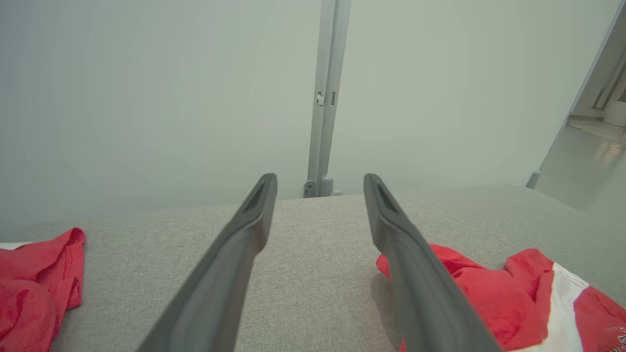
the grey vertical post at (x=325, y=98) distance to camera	25.1 inches.
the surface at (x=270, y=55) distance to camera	21.5 inches.
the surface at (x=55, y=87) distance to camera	18.4 inches.
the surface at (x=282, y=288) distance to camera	9.8 inches.
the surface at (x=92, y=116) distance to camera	20.0 inches.
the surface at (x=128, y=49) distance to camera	18.6 inches.
